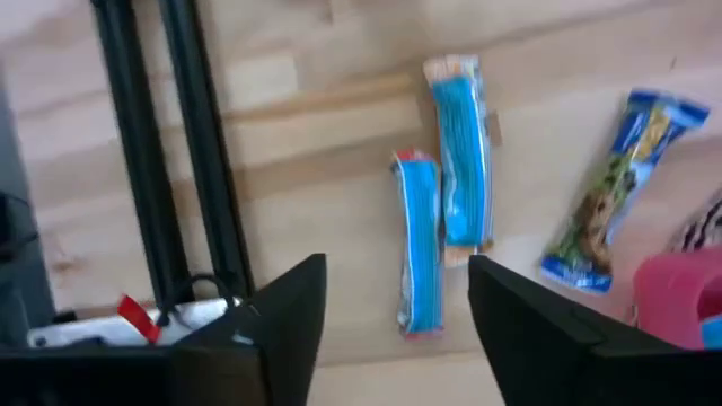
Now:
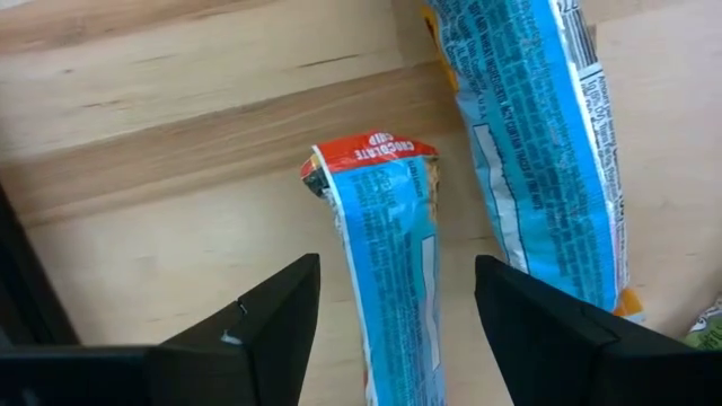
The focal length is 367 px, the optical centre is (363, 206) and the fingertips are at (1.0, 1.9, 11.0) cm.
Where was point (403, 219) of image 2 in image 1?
[426, 182]
